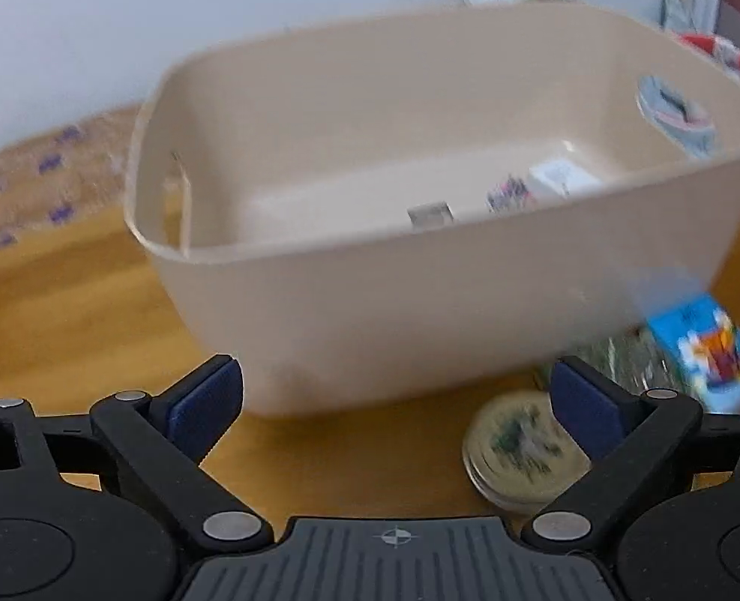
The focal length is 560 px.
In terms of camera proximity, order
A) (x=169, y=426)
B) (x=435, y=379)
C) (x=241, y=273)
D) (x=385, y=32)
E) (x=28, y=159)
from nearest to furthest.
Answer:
1. (x=169, y=426)
2. (x=241, y=273)
3. (x=435, y=379)
4. (x=385, y=32)
5. (x=28, y=159)

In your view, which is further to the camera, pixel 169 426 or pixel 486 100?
pixel 486 100

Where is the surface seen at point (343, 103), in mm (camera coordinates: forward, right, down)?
(352, -19, -129)

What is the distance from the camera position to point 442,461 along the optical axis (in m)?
0.25

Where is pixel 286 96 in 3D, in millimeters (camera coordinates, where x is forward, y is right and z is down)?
(339, -55, -130)

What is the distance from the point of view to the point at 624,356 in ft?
0.78

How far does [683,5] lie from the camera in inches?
25.65

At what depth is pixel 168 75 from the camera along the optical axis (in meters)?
0.29

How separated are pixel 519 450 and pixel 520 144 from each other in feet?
0.83

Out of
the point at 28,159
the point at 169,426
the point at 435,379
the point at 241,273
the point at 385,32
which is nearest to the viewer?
the point at 169,426

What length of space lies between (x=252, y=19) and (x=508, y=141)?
327 millimetres

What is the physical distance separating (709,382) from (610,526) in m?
0.21

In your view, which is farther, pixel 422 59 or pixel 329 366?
pixel 422 59

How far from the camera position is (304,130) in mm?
359

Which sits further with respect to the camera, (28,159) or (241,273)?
(28,159)

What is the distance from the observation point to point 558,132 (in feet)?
1.29

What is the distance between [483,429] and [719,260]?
0.15 meters

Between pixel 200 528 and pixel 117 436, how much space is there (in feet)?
0.09

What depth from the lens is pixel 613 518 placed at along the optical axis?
6.4cm

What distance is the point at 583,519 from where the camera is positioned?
0.211ft

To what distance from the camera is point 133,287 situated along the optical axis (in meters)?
0.35

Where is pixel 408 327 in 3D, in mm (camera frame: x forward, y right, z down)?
(216, 15, 11)

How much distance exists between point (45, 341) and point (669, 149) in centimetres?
41.8
